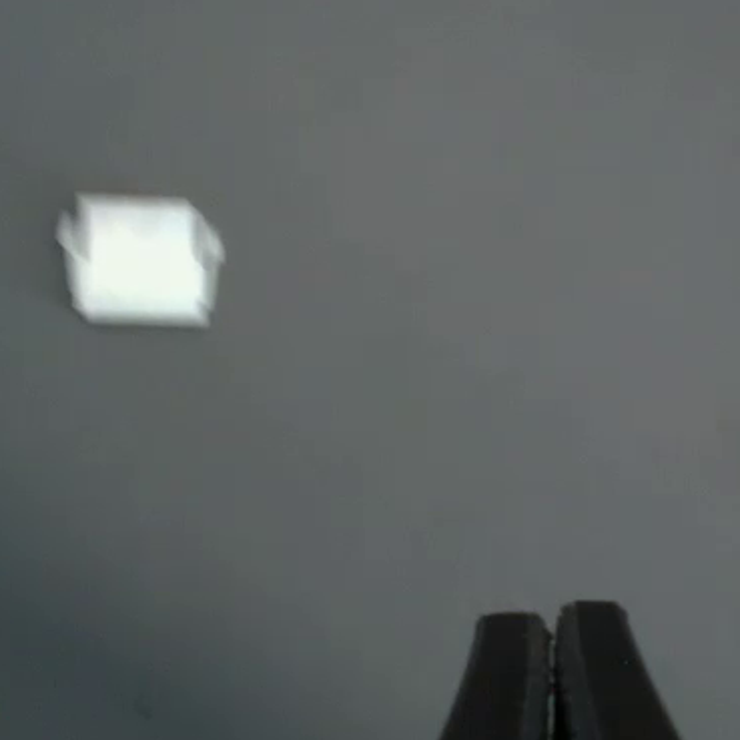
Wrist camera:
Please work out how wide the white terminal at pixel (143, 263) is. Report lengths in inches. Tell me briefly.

Best guess: 1.3 in.

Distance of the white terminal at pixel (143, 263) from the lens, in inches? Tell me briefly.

Approximately 10.2 in.

